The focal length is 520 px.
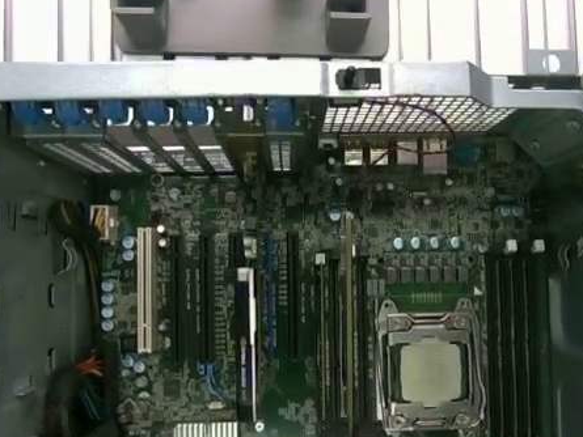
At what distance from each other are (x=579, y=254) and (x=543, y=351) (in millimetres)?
80

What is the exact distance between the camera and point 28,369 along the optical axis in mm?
281

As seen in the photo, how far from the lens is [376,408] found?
358 millimetres

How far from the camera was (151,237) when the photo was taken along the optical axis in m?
0.360

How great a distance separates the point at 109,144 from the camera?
0.288 metres

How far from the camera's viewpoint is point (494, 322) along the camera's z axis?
366 mm

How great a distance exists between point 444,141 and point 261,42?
0.159 meters

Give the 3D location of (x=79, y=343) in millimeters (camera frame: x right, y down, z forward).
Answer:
(-139, 83, 343)

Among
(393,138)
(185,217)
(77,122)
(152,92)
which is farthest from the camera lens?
(185,217)

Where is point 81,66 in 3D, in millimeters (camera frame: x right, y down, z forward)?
(-90, -65, 230)

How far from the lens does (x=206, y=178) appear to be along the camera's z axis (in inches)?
14.93

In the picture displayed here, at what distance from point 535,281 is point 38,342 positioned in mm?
331

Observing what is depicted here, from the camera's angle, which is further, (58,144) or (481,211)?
(481,211)

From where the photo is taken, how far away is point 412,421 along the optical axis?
1.167 feet

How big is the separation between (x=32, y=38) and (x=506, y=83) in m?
0.348

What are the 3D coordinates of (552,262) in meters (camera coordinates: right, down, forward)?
(0.191, 0.032, 0.367)

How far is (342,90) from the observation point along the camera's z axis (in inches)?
9.05

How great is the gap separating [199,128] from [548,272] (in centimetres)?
27.1

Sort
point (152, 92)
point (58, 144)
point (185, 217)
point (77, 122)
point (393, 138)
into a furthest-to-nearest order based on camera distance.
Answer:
point (185, 217) → point (393, 138) → point (58, 144) → point (77, 122) → point (152, 92)

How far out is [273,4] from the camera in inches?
15.94

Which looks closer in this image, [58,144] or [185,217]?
[58,144]

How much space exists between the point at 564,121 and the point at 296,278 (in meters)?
0.196

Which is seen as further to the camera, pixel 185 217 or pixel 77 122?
pixel 185 217
